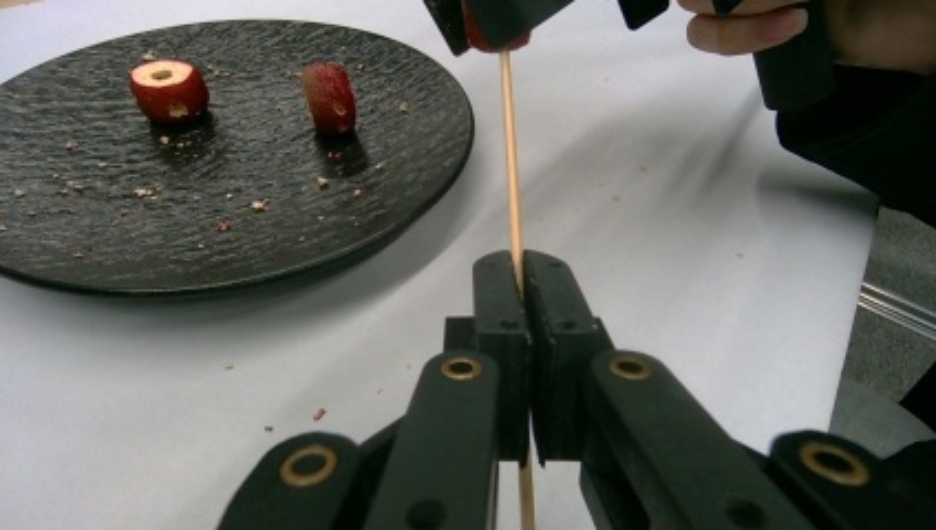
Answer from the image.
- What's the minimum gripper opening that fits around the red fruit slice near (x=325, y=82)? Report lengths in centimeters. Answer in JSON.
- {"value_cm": 2.0}
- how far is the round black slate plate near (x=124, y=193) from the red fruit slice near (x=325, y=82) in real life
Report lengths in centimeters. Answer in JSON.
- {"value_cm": 9.1}
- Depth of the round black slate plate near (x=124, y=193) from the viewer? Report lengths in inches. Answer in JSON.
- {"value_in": 7.3}
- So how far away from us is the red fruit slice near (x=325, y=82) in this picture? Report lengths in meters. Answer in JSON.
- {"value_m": 0.207}
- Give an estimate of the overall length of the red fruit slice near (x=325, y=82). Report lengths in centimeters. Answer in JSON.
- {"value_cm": 3.1}
